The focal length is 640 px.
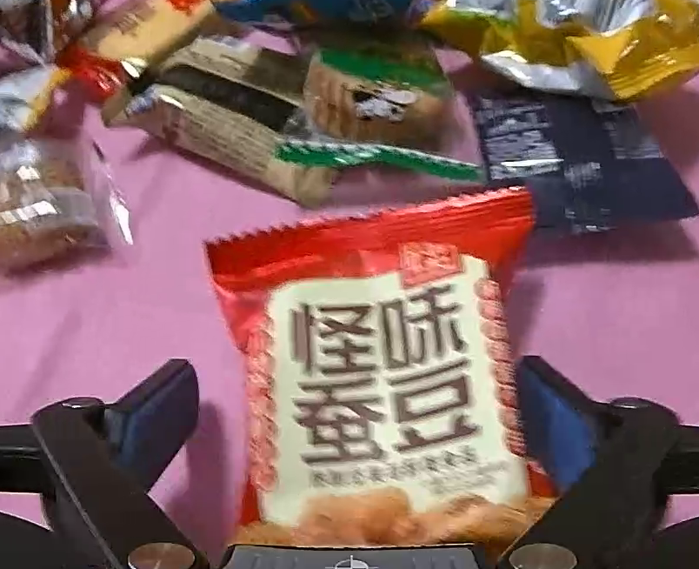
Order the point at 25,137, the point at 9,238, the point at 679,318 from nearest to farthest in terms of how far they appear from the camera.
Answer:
1. the point at 679,318
2. the point at 9,238
3. the point at 25,137

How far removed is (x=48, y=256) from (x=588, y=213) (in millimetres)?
175

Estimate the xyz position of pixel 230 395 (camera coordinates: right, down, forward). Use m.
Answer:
(-0.032, 0.030, 0.172)

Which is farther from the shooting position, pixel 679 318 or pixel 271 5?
pixel 271 5

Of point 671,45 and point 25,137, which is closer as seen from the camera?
point 671,45

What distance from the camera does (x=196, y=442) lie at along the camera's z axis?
16.3cm

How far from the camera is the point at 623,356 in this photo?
0.168m

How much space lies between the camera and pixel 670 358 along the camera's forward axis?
165 millimetres

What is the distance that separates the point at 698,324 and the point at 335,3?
162 millimetres

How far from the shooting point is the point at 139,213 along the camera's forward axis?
0.219 meters

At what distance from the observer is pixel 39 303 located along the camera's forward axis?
0.647 feet

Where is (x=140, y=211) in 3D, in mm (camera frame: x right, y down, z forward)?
(-74, -25, 220)

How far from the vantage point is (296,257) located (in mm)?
139

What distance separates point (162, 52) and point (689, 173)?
217 millimetres

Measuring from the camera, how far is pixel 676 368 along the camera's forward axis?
16.3 cm

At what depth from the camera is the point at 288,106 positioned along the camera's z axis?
0.742ft

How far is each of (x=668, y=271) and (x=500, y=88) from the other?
0.102m

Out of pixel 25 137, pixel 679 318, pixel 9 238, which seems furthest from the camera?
pixel 25 137

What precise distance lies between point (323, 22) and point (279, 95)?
0.105ft

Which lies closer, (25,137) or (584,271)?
(584,271)

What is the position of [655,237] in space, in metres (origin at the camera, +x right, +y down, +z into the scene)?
(0.098, -0.014, 0.192)

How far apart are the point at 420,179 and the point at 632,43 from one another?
85 millimetres

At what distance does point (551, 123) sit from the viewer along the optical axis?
20.4 cm
